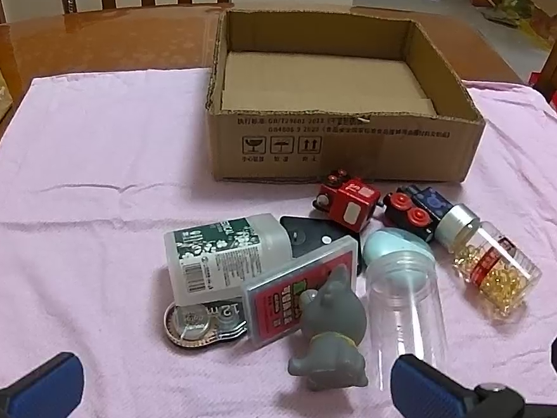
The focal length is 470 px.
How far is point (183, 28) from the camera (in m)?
0.665
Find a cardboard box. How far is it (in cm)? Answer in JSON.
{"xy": [308, 92], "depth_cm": 51.5}
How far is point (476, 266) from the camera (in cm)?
33.6
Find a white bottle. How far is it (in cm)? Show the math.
Location: (213, 258)
Opposite edges: (169, 271), (291, 247)
Size in the image = √((291 − 169)² + (271 − 247)²) = 124 px
Actual size ≈ 8.2 cm
Depth = focal length × actual size ÷ size in the image = 470 × 8.2 ÷ 124 = 31.1 cm
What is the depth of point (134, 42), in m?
0.637
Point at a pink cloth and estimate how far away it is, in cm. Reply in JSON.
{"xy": [54, 261], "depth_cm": 37.3}
